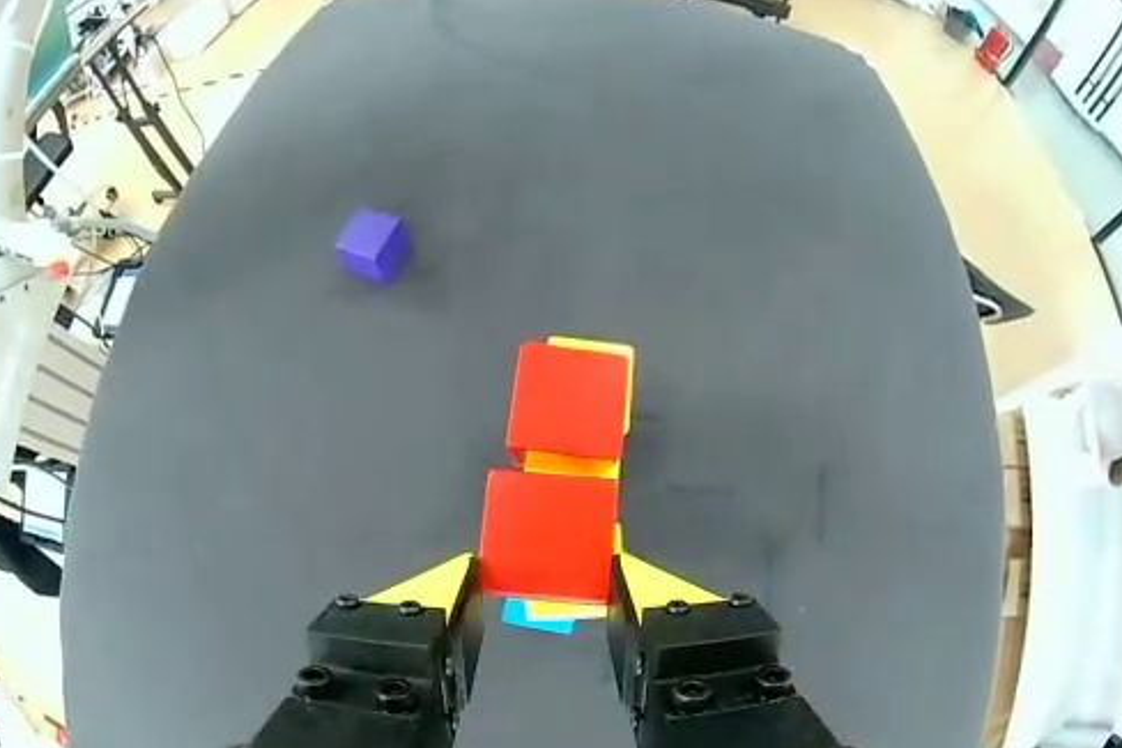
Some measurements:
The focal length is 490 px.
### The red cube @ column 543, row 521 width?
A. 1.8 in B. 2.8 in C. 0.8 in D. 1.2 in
D.

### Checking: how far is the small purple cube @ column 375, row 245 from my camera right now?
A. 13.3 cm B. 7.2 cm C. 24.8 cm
C.

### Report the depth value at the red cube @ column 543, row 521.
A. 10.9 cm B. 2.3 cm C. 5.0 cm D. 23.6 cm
A.

